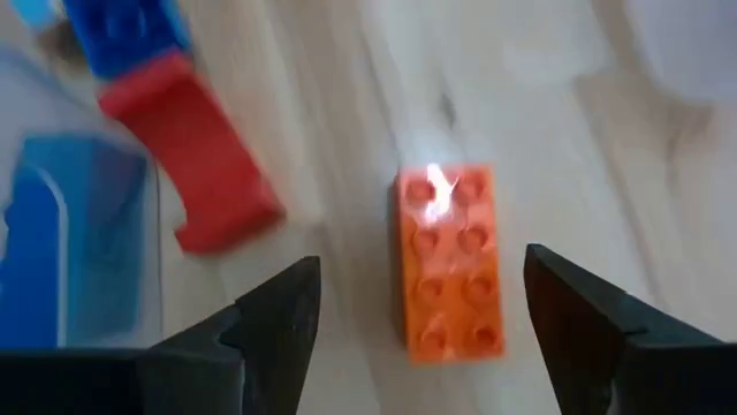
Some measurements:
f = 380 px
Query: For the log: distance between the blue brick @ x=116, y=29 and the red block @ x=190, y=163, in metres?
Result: approx 0.054 metres
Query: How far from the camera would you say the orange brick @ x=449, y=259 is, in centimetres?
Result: That's 11.9 centimetres.
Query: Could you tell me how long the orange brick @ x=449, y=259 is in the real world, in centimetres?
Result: About 6.0 centimetres.
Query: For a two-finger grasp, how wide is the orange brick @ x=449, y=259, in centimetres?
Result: Best guess: 3.1 centimetres.
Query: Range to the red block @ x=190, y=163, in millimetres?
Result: Somewhere near 128 millimetres.
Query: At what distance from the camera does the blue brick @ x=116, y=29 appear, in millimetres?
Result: Looks like 129 millimetres.
